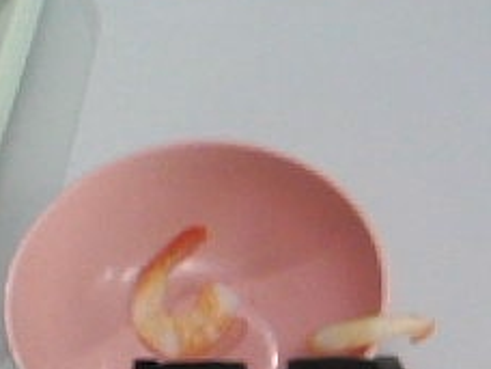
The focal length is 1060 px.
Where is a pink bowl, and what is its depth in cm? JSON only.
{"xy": [289, 244], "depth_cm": 42.5}
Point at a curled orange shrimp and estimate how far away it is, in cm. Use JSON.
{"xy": [347, 335], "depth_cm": 35.2}
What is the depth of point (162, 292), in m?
0.428
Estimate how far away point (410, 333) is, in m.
0.361
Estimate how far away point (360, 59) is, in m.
0.525
